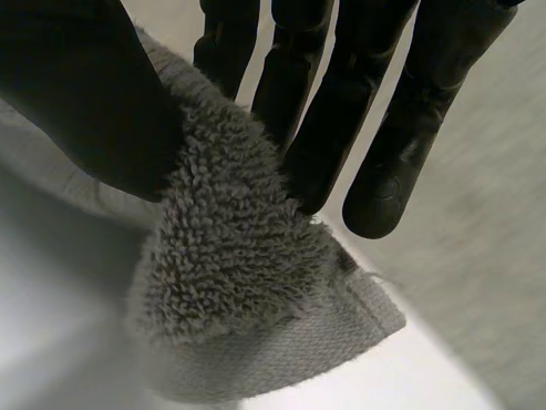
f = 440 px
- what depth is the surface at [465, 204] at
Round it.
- Roughly 60 centimeters.
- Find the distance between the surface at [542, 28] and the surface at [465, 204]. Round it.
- Roughly 22 centimeters.
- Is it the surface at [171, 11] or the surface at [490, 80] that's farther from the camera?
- The surface at [171, 11].
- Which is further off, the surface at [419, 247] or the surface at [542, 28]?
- The surface at [419, 247].
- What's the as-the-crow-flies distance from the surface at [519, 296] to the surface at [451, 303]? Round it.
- Roughly 8 centimeters.
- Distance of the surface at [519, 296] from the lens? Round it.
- Roughly 59 centimeters.
